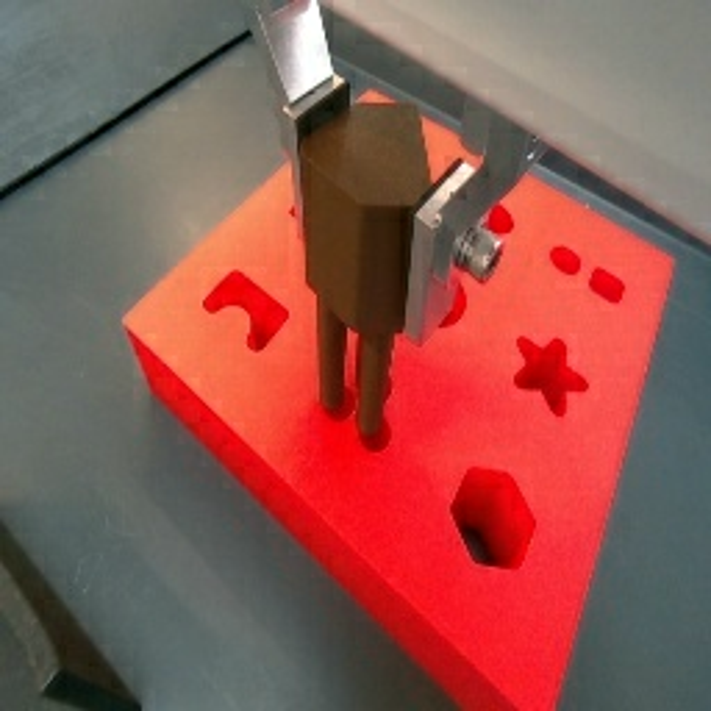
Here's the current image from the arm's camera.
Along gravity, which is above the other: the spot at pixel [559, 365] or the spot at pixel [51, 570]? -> It's the spot at pixel [559, 365].
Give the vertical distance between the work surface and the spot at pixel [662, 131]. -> It's 192 millimeters up.
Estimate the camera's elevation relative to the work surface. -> The camera is at 222 millimeters.
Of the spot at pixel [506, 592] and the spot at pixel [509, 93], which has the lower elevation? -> It's the spot at pixel [506, 592].
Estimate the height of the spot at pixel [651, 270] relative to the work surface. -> Its height is 49 millimeters.
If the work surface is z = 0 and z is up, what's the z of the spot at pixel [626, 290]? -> Its height is 49 millimeters.
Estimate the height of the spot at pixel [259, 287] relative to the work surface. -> Its height is 48 millimeters.
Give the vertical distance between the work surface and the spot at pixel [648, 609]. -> Its height is 0 millimeters.
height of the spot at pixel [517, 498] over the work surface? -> It's 46 millimeters up.
